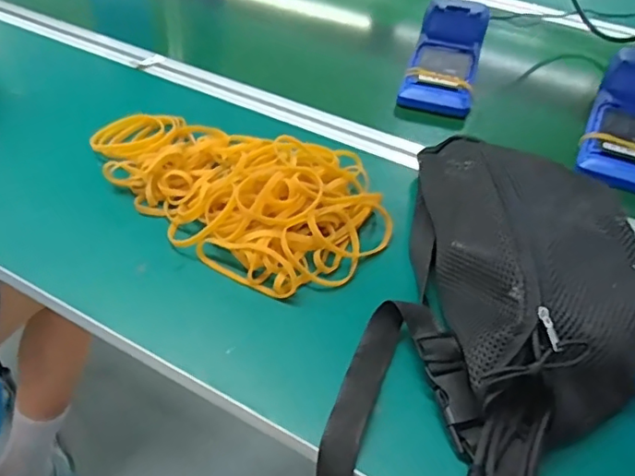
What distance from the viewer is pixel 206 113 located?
631mm

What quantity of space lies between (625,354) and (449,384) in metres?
0.11

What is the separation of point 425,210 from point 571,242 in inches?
4.64

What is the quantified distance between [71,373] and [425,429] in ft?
2.00

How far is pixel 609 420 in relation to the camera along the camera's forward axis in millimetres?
360

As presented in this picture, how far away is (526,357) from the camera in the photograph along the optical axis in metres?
0.34

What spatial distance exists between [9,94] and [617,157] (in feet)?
2.09

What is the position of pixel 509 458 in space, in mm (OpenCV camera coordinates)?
(113, 130, 330)

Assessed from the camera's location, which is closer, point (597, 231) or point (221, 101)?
point (597, 231)

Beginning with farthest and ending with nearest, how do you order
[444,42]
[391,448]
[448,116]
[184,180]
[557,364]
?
1. [444,42]
2. [448,116]
3. [184,180]
4. [391,448]
5. [557,364]

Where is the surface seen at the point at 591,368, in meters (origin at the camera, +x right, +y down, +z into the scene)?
(0.166, 0.079, 0.344)

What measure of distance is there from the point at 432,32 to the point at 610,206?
368mm

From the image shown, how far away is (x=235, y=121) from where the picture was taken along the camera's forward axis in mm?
626

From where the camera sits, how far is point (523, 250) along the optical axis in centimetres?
36.9

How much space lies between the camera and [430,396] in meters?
0.38

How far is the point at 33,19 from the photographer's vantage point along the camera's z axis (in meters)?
0.75

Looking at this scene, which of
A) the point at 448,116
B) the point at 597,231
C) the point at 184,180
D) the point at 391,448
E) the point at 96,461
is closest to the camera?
the point at 391,448

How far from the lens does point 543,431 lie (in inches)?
13.27

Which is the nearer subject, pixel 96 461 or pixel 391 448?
pixel 391 448

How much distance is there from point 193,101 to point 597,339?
18.68 inches

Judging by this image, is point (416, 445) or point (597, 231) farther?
point (597, 231)

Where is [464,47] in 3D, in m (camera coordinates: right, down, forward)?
(0.180, -0.233, 0.704)

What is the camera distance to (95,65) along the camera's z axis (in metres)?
0.66
